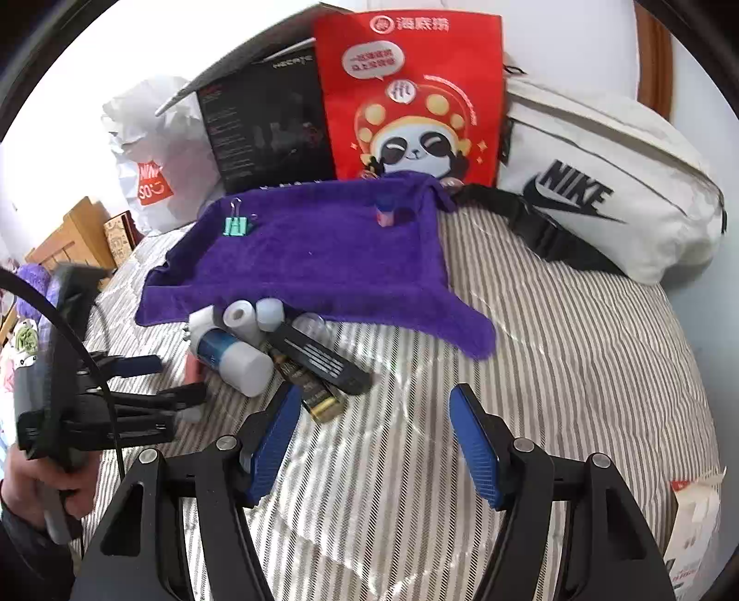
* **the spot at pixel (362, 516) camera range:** 14.3 centimetres
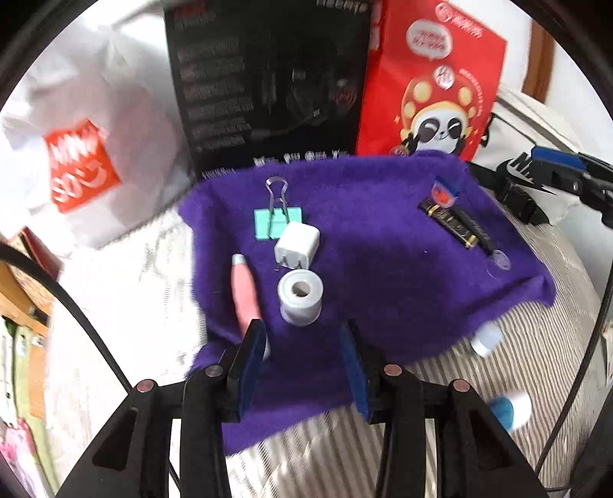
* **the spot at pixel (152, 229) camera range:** 23.0 centimetres
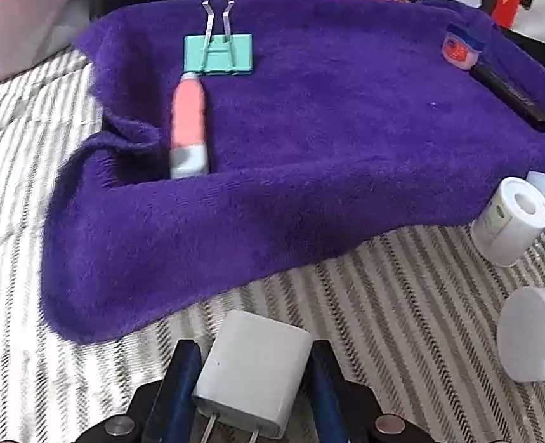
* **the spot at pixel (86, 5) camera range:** 27.0 centimetres
